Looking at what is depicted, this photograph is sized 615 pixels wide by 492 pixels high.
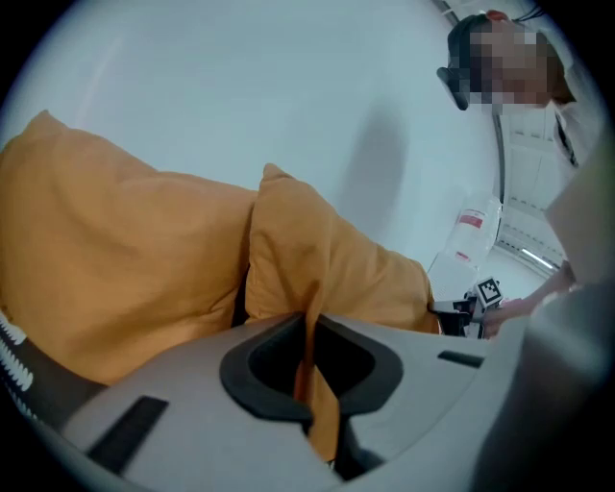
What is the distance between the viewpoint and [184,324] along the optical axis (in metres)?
0.133

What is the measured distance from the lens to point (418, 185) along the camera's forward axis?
1.544 feet

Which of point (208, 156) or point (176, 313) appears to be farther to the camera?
point (208, 156)

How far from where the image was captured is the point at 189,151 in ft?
0.742

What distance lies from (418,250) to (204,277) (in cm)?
86.6

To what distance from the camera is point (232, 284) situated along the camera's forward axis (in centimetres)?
17.0

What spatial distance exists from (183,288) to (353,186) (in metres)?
0.428

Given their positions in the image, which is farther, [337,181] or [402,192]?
[402,192]

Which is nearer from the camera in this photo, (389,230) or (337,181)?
(337,181)

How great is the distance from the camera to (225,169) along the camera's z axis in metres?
0.268

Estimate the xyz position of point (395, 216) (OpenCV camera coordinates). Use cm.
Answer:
(34.0, -10.1, 48.6)

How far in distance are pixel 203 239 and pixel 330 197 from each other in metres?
0.315

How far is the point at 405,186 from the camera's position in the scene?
0.449 m

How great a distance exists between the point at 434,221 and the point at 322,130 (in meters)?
0.731

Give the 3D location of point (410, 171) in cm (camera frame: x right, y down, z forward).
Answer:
(39.0, -26.6, 43.1)

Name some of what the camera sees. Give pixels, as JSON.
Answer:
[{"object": "gripped pillow", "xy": [326, 258]}, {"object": "white wall", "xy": [239, 86]}]

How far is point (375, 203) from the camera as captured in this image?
430 millimetres

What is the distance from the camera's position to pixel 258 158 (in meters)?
0.282
